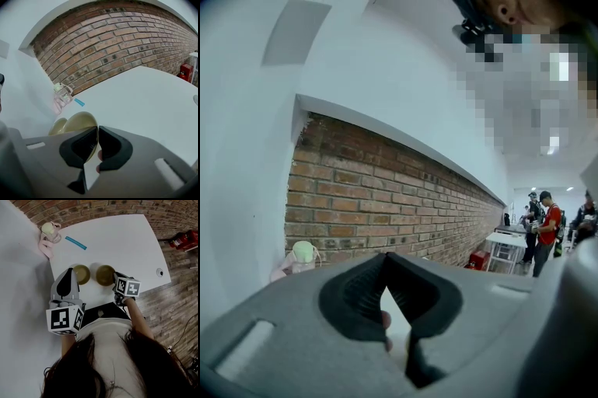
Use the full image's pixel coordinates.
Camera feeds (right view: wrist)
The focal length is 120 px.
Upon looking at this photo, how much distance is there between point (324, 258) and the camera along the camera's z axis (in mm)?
411

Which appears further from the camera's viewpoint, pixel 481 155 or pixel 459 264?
pixel 459 264

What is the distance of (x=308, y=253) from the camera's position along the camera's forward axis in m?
0.287

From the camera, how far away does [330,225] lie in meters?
0.429

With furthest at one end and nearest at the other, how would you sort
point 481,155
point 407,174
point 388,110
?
point 481,155, point 407,174, point 388,110

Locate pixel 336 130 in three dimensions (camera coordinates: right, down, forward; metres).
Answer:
(-0.266, -0.301, 0.422)

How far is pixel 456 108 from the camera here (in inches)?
30.67

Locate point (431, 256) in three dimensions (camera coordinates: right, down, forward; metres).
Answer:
(0.257, 0.446, 0.861)

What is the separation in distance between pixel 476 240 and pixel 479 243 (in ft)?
0.836

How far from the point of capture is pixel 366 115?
13.80 inches

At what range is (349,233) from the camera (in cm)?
48.1

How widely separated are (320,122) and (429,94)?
623mm

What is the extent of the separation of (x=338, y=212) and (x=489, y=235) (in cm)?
293.6

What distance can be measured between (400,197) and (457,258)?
43.14 inches

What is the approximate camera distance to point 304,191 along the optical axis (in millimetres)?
365

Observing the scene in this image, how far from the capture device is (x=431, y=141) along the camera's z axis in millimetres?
565

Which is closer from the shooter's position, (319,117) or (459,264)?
(319,117)
